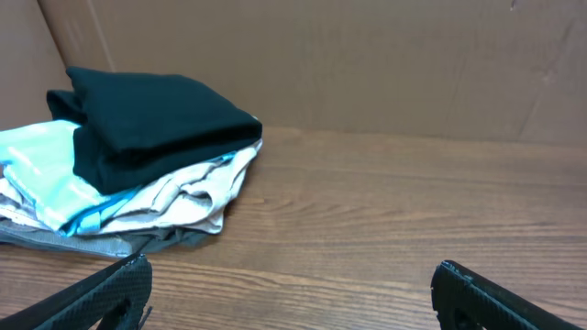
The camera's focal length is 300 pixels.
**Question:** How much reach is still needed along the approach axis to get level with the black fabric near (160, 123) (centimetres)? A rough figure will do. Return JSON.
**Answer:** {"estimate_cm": 25}

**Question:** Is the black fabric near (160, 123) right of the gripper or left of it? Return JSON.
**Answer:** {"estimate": "left"}

